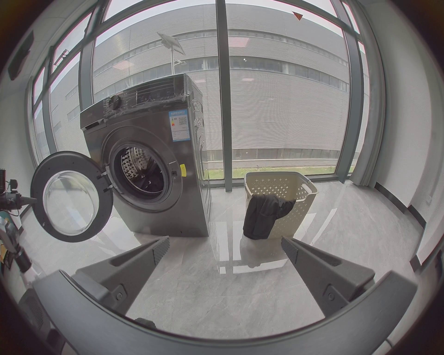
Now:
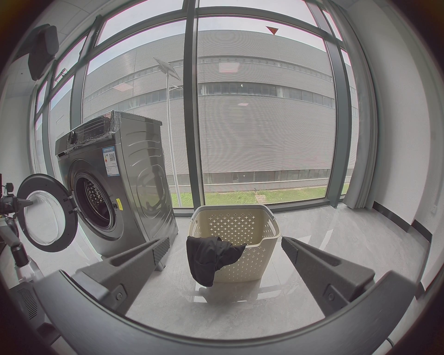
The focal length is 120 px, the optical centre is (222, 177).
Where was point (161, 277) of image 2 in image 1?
[208, 242]
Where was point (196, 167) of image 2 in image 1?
[231, 138]
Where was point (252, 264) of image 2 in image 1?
[294, 219]
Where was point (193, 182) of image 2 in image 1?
[227, 153]
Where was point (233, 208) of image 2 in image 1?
[273, 174]
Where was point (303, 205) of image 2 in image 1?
[316, 178]
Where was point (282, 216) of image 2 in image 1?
hidden
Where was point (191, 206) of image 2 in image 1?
[219, 177]
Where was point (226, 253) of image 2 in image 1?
[284, 206]
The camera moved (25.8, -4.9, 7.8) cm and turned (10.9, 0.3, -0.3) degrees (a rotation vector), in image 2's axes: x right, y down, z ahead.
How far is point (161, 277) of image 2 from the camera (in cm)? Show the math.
Same point in image 1: (208, 242)
Lens distortion: too large to triangulate
Depth by eye: about 51.5 cm
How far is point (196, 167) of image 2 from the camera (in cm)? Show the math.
Same point in image 1: (231, 138)
Lens distortion: small
Without the rotation = (231, 138) rotated by (-10.9, -0.3, 0.3) degrees = (230, 162)
Parallax in x = 230 - 196 = 34 px
Pixels from centre = 230 - 222 = 8 px
Depth = (focal length * move right - pixels from centre * move ahead) / parallax = (120 * 25.8 - 8 * 7.8) / 34 = (3096 - 62.4) / 34 = 3033.6 / 34 = 89.2 cm
